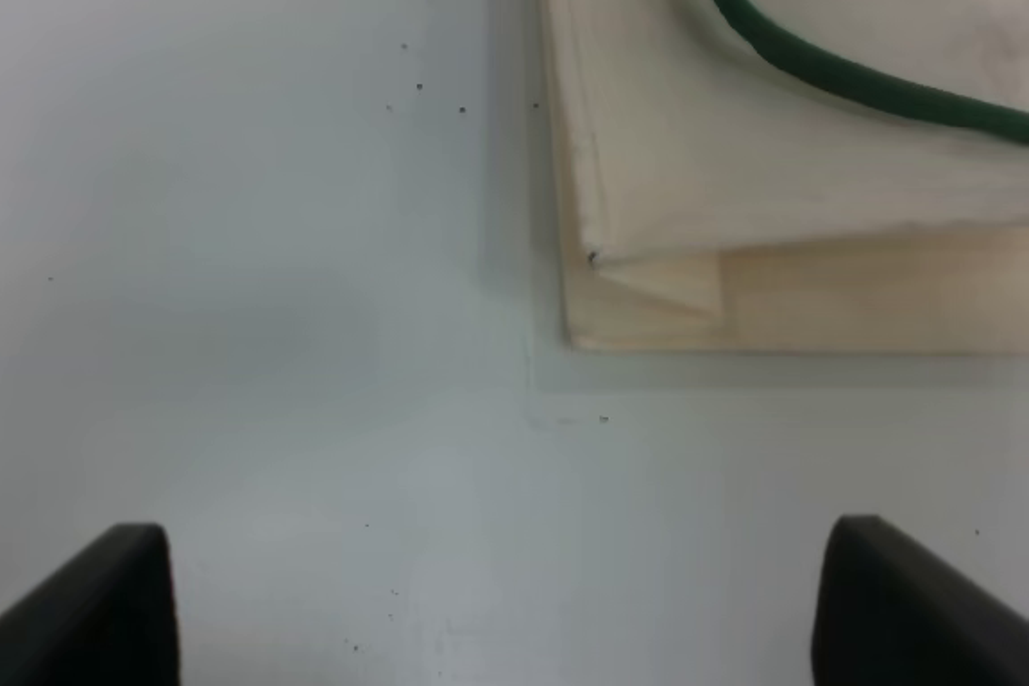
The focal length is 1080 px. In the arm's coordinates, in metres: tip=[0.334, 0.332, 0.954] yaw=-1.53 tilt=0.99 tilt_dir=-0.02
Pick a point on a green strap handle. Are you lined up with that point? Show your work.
Green strap handle: pixel (816, 67)
Going straight down, the gripper lands: below the image
Gap right in the image ~ 0.154 m
Gap up in the image ~ 0.283 m
Image right, in the arm's axes = (cos(yaw), sin(yaw)) = (cos(-1.53), sin(-1.53)) = (0.041, -0.999)
Image up, in the arm's axes = (-sin(yaw), cos(yaw)) = (0.999, 0.041)
Move = gap right * image right + gap up * image up = 0.154 * (0.041, -0.999) + 0.283 * (0.999, 0.041) = (0.289, -0.142) m
Target = tip + move = (0.334, 0.332) + (0.289, -0.142) = (0.623, 0.190) m
Distance to move = sqrt(0.289**2 + (-0.142)**2) = 0.322 m
Lined up (within 0.02 m)? 0.322 >= 0.02, so no
